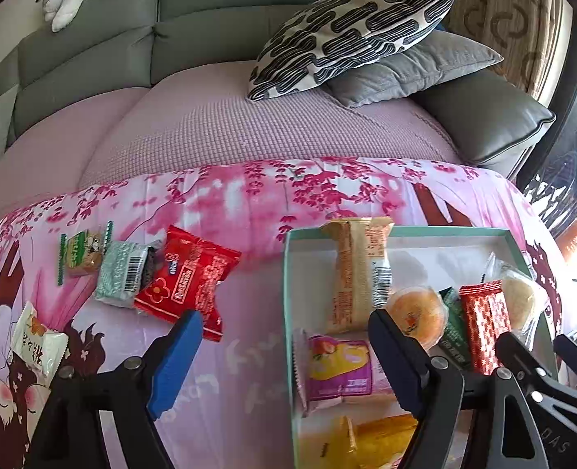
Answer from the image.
Q1. How far is it from the spot at 271,343 over to the spot at 482,288 in meters? Reply in plain English.
A1. The spot at 271,343 and the spot at 482,288 are 0.191 m apart.

Q2. When you look at this photo, can you tell me which of the two, the spot at 172,109 or the spot at 271,343, is positioned farther away from the camera that took it? Reply in plain English.
A2. Ranking the spot at 172,109 and the spot at 271,343 by depth, the farther comes out as the spot at 172,109.

Q3. how much behind the spot at 179,290 is the spot at 400,162
Report lengths in meters. Reply in plain English.
A3. Along the optical axis, the spot at 400,162 is offset behind the spot at 179,290 by 0.159 m.

Q4. farther from camera: the spot at 278,187 or the spot at 488,331? Reply in plain English.
A4. In terms of distance to the camera, between the spot at 278,187 and the spot at 488,331 the larger belongs to the spot at 278,187.

Q5. Work out how far the spot at 172,109 is from the spot at 488,331. Report lengths in meters. Reply in plain English.
A5. Measured point to point, the spot at 172,109 and the spot at 488,331 are 0.573 m apart.

Q6. How far away does the spot at 482,288 sit from the point where this was shot in meters? Reply in plain English.
A6. Seen from the camera, the spot at 482,288 lies at a depth of 0.170 m.

